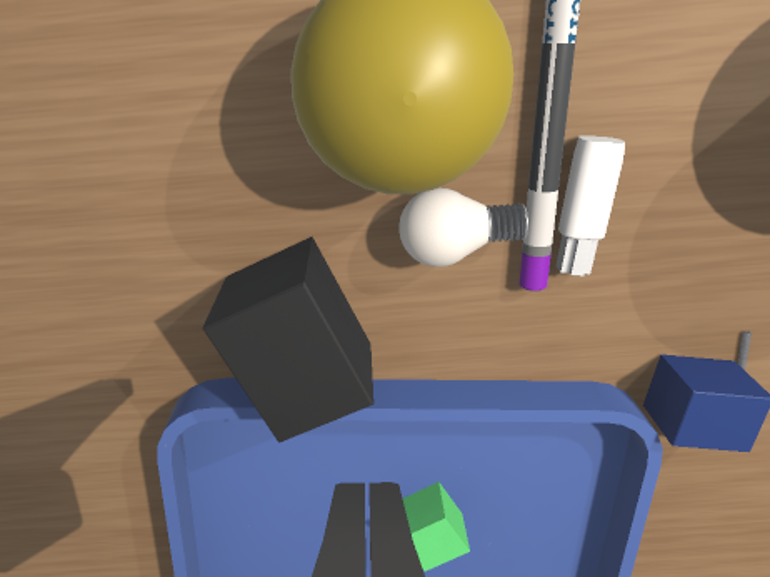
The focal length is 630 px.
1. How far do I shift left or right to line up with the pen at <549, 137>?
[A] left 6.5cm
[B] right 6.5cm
[B] right 6.5cm
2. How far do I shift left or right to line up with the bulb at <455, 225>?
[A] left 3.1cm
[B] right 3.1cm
[B] right 3.1cm
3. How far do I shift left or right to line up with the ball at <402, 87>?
right 0.9cm
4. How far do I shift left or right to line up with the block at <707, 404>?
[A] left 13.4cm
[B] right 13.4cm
[B] right 13.4cm
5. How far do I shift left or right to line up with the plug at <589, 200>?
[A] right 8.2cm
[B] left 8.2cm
[A] right 8.2cm
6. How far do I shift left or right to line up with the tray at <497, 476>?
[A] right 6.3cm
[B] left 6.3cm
[A] right 6.3cm
